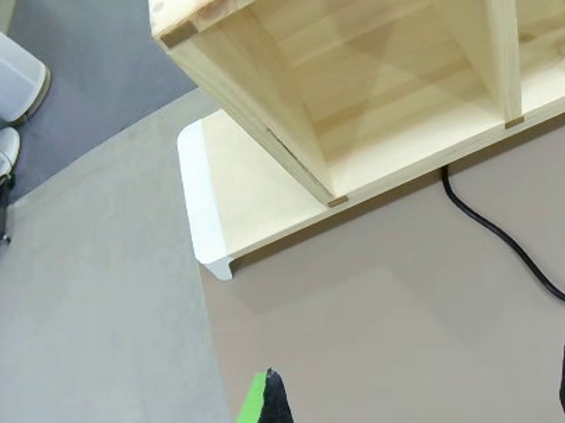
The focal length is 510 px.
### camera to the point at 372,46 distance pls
0.53 metres

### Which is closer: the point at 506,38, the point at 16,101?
The point at 506,38

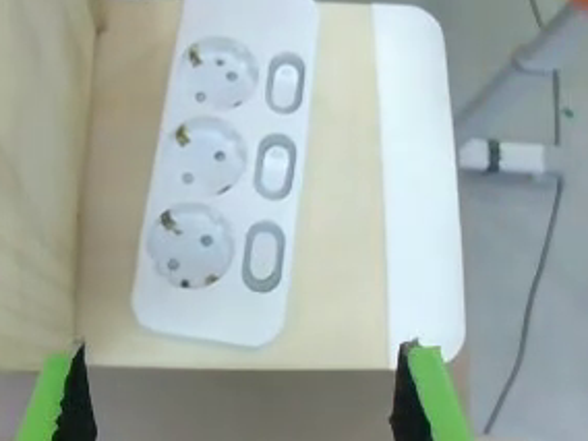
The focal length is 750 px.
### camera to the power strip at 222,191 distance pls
0.34 metres

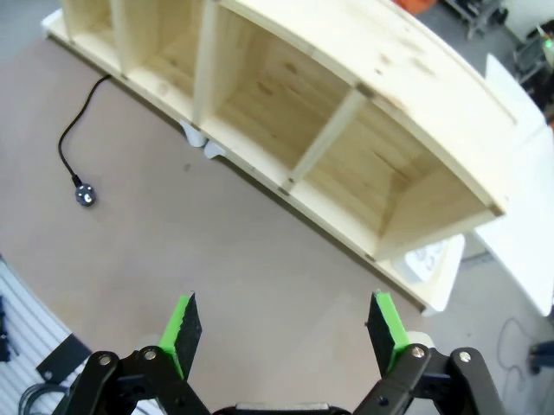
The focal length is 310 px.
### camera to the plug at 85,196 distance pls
0.45 metres

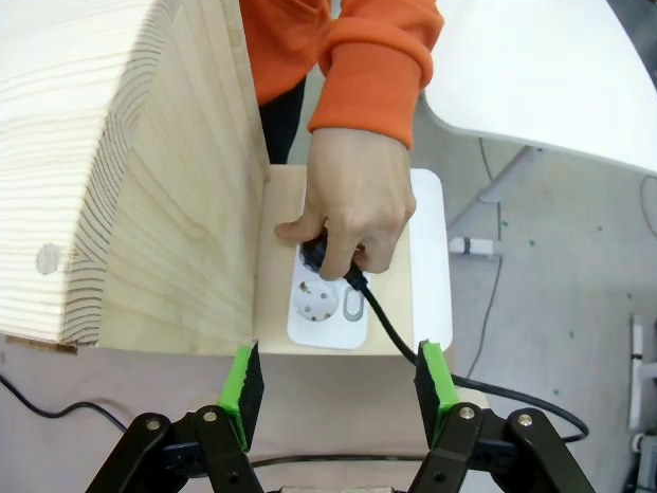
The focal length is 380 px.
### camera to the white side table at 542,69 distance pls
0.57 metres

